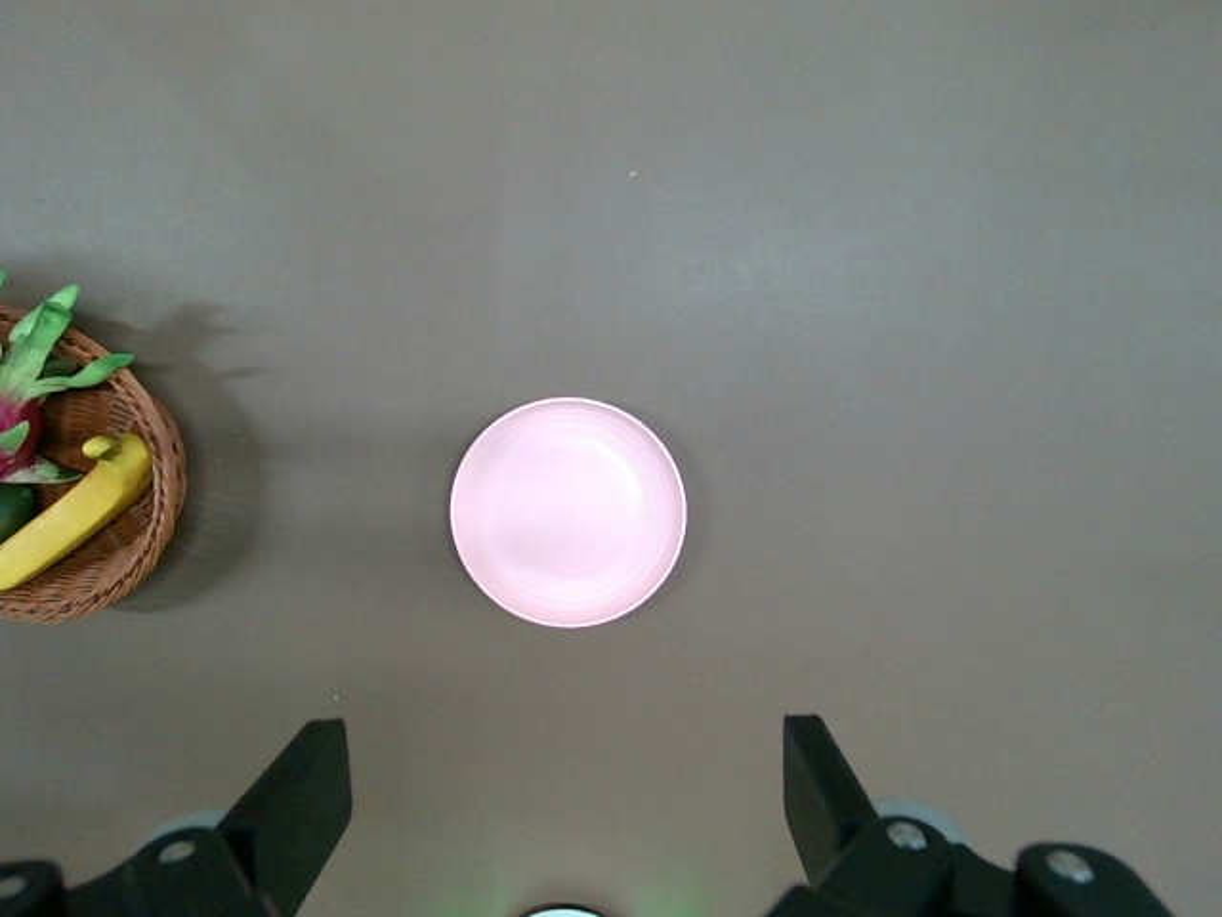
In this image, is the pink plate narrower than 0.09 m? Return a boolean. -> false
